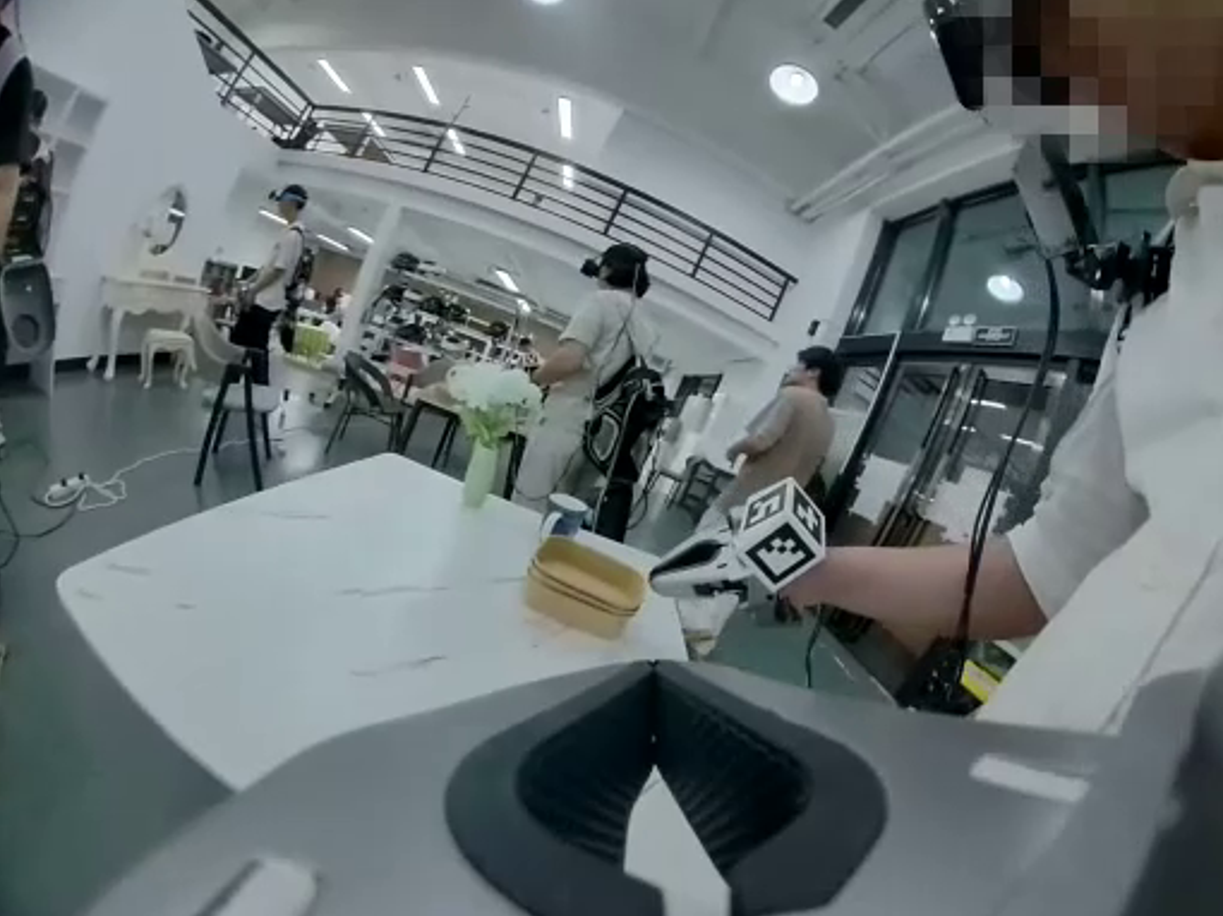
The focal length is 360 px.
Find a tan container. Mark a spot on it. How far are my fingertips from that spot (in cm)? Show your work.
Where the fingertips would meet: pixel (679, 656), depth ≈ 11.0 cm
Tan container: pixel (574, 586), depth ≈ 47.1 cm
Ahead = object depth - fingertip depth = 47.1 - 11.0 = 36.1 cm
Right of the fingertips ≈ -11.5 cm
Down from the fingertips ≈ 7.7 cm
Total distance = √(ahead² + right² + down²) = √(36.1² + (-11.5)² + 7.7²) = 38.7 cm
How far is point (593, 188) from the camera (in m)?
3.650
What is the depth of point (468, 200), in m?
3.262
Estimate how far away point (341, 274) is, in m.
3.652
